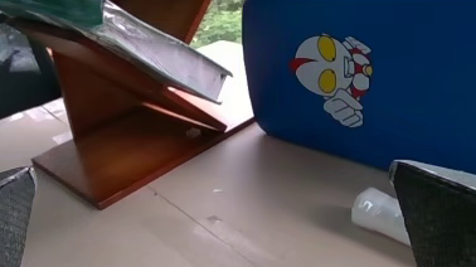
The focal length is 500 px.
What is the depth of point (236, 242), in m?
0.39
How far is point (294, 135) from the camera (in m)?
0.50
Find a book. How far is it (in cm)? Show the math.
Pixel: (135, 38)
Edge pixels: (96, 42), (114, 3)
Apparent size = sqrt((114 - 96)^2 + (42 - 3)^2) = 43 px
Actual size ≈ 3.2 cm
Distance from the camera = focal length * actual size / apparent size = 500 * 3.2 / 43 = 37.2 cm
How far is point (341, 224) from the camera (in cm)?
37.9
